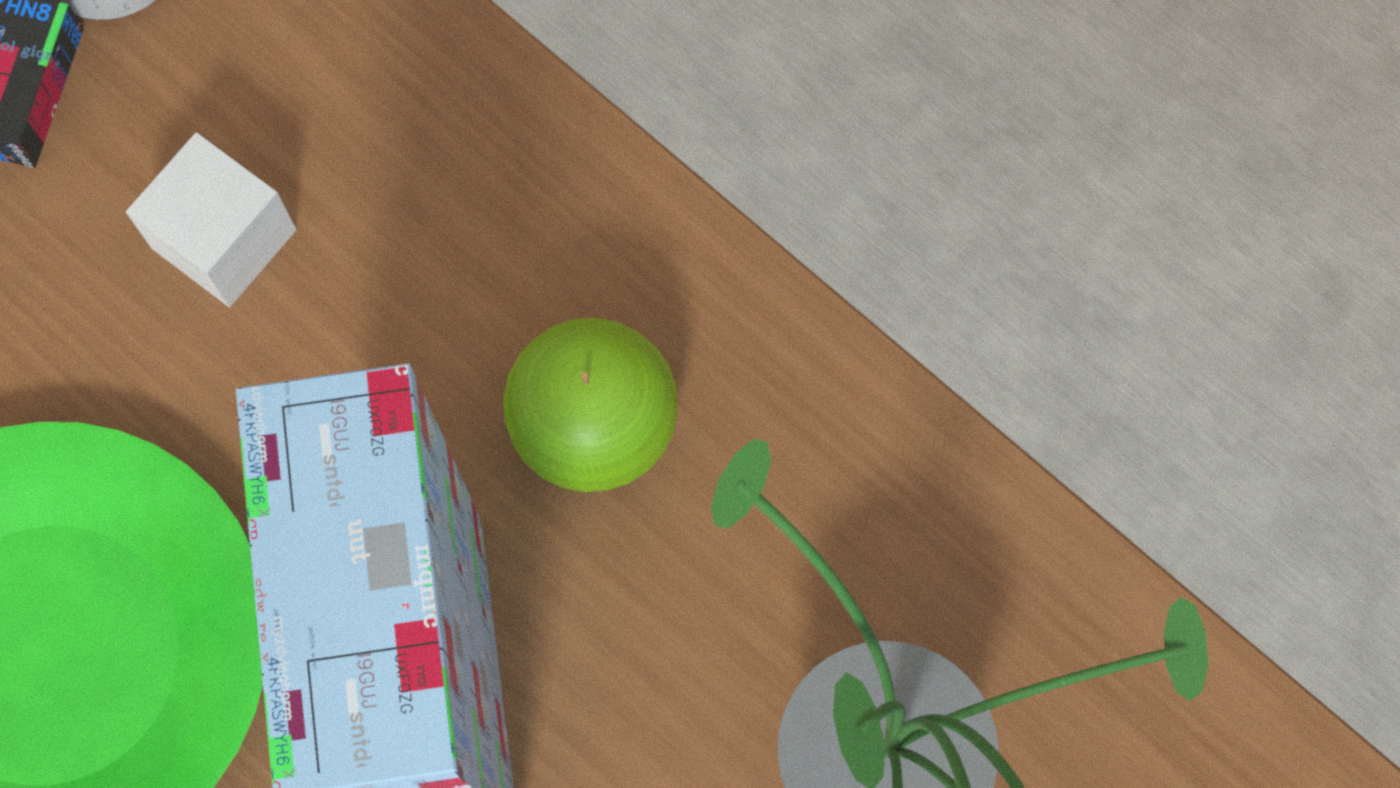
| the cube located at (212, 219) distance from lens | 103.5 cm |
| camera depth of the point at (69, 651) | 102.5 cm |
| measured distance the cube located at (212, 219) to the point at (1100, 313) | 97.8 cm |
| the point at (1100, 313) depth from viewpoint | 184.8 cm |
